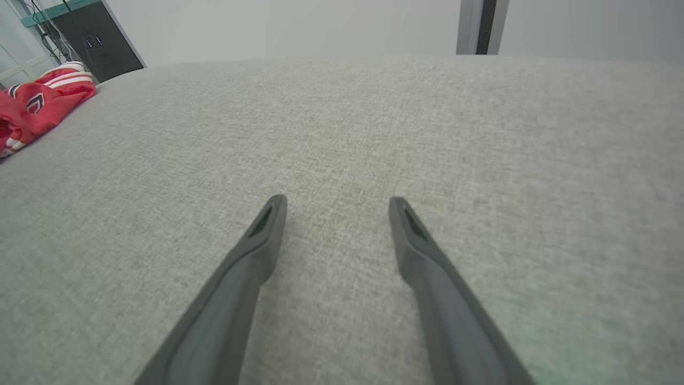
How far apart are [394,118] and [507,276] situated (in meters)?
0.100

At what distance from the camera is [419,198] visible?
106 mm

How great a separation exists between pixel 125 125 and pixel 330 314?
24.4 cm

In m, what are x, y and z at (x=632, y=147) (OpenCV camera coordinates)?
(0.127, -0.018, 0.107)

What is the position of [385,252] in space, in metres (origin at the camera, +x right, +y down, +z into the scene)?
(0.016, 0.022, 0.092)

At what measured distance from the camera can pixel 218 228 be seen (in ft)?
0.372

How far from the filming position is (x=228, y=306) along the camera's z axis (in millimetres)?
64

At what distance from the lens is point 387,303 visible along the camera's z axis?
0.080 m

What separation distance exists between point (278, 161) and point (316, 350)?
9.3 centimetres

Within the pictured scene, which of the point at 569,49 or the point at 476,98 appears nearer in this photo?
the point at 476,98

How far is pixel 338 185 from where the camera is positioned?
0.390 feet

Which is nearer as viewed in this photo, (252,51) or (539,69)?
(539,69)

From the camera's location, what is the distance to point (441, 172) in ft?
0.373

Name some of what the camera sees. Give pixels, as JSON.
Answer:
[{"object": "dark cabinet", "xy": [101, 42]}, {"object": "garment", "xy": [37, 104]}]

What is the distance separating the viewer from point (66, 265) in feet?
0.370

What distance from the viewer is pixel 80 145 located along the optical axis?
0.661ft

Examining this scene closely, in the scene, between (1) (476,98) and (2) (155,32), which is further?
(2) (155,32)

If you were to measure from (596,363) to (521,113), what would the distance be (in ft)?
0.382
